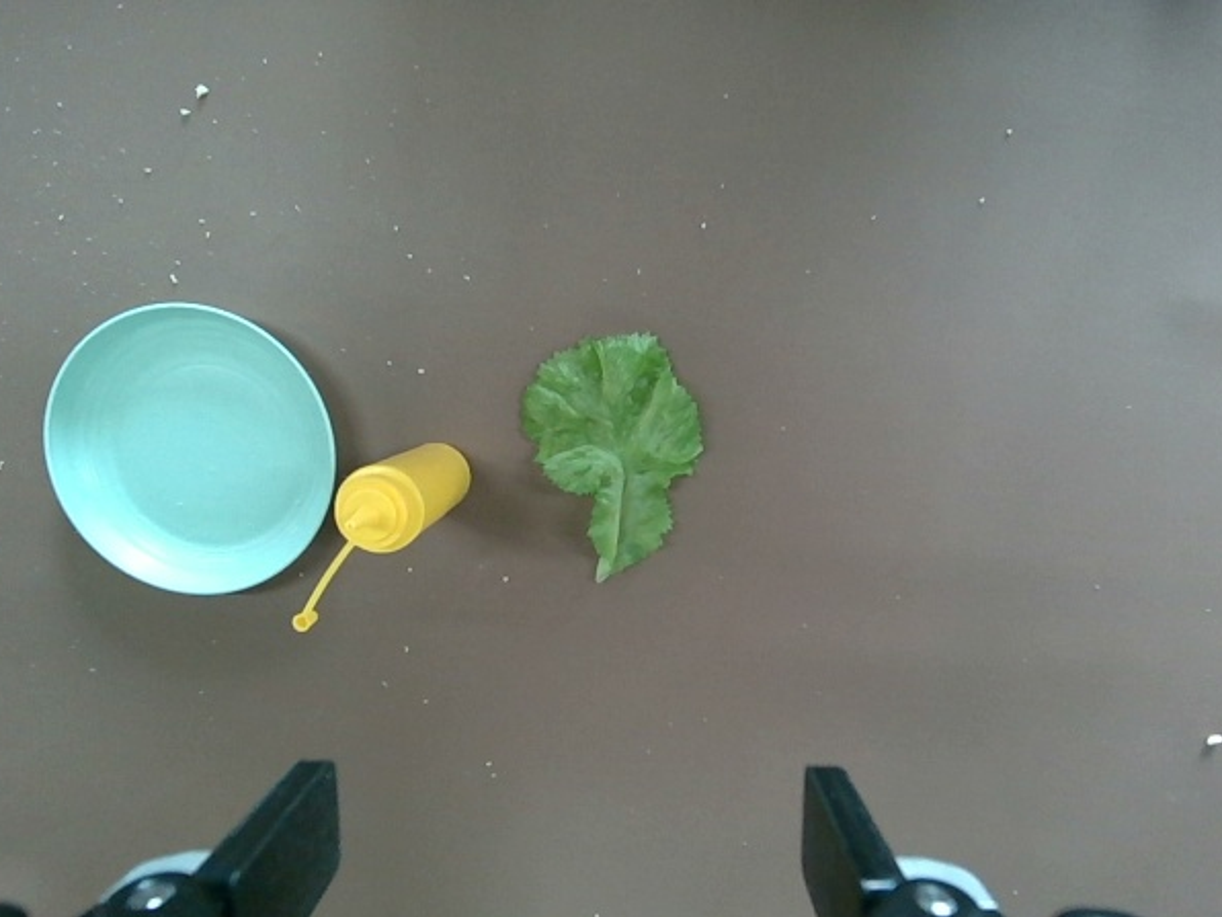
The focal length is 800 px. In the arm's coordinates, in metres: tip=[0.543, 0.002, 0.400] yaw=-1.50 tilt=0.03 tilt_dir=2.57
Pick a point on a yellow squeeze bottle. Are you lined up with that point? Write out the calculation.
Yellow squeeze bottle: at (400, 493)
Going straight down, the gripper lands at: (619, 503)
Gap right in the picture ≈ -0.110 m
Gap up in the picture ≈ 0.027 m
Picture right, in the arm's axes = (cos(yaw), sin(yaw)) = (cos(-1.50), sin(-1.50)) = (0.071, -0.997)
Picture up, in the arm's axes = (-sin(yaw), cos(yaw)) = (0.997, 0.071)
Move = gap right · picture right + gap up · picture up = -0.110 · (0.071, -0.997) + 0.027 · (0.997, 0.071) = (0.019, 0.112) m
New position = tip + move = (0.543, 0.002) + (0.019, 0.112) = (0.562, 0.114) m
Distance to move = √(0.019² + 0.112²) = 0.114 m
Lined up (within 0.02 m)? 0.114 ≥ 0.02, so no
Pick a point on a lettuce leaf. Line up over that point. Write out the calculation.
Lettuce leaf: at (609, 415)
Going straight down, the gripper lands at: (619, 503)
Gap right in the picture ≈ -0.006 m
Gap up in the picture ≈ 0.061 m
Picture right, in the arm's axes = (cos(yaw), sin(yaw)) = (cos(-1.50), sin(-1.50)) = (0.071, -0.997)
Picture up, in the arm's axes = (-sin(yaw), cos(yaw)) = (0.997, 0.071)
Move = gap right · picture right + gap up · picture up = -0.006 · (0.071, -0.997) + 0.061 · (0.997, 0.071) = (0.060, 0.010) m
New position = tip + move = (0.543, 0.002) + (0.060, 0.010) = (0.603, 0.012) m
Distance to move = √(0.060² + 0.010²) = 0.061 m
Lined up to begin with (within 0.02 m)? 0.061 ≥ 0.02, so no
